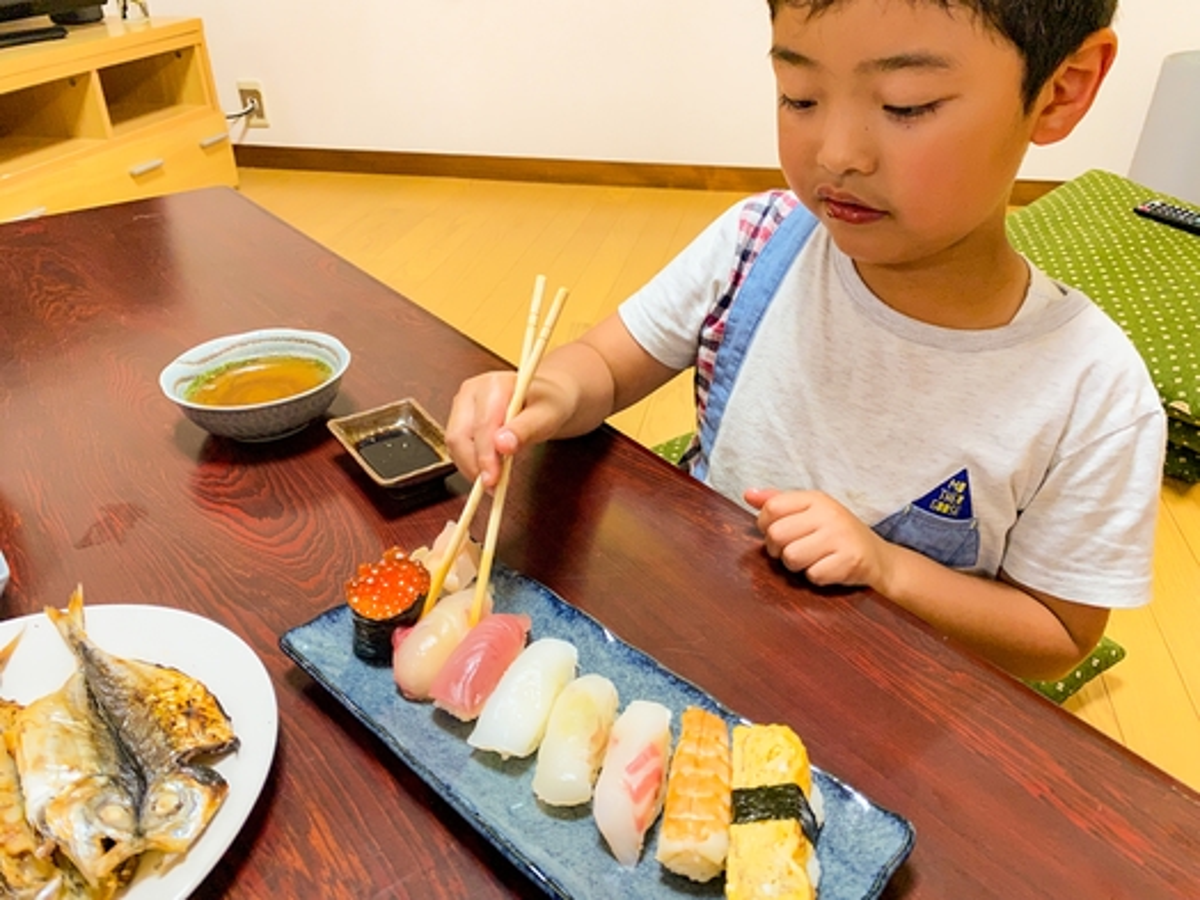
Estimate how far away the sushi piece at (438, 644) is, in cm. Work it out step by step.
Opposite edges: (471, 586), (407, 699)
Physical size ≈ 9.5 cm
Apparent size = √((471 - 407)² + (699 - 586)²) = 130 px
Focal length ≈ 930 px
Distance from the camera = focal length × physical size / apparent size = 930 × 9.5 / 130 = 68.0 cm
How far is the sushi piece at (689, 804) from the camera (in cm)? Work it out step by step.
Opposite edges: (714, 714), (686, 878)
Physical size ≈ 10.2 cm
Apparent size = √((714 - 686)² + (878 - 714)²) = 166 px
Distance from the camera = focal length × physical size / apparent size = 930 × 10.2 / 166 = 57.1 cm
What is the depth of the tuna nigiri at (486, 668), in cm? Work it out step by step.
Opposite edges: (513, 614), (446, 712)
Physical size ≈ 8.4 cm
Apparent size = √((513 - 446)² + (712 - 614)²) = 119 px
Distance from the camera = focal length × physical size / apparent size = 930 × 8.4 / 119 = 65.6 cm
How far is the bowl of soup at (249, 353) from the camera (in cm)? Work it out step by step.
Opposite edges: (162, 392), (351, 355)
Physical size ≈ 20.9 cm
Apparent size = √((351 - 162)² + (392 - 355)²) = 193 px
Distance from the camera = focal length × physical size / apparent size = 930 × 20.9 / 193 = 100.7 cm
